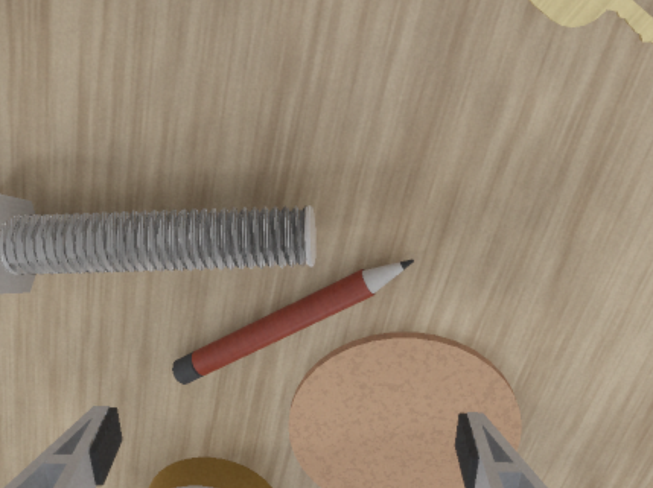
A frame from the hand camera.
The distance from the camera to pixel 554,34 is 17.6 cm.
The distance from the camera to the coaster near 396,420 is 23.8 cm.
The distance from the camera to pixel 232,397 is 24.3 cm.
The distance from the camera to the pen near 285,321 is 21.5 cm.
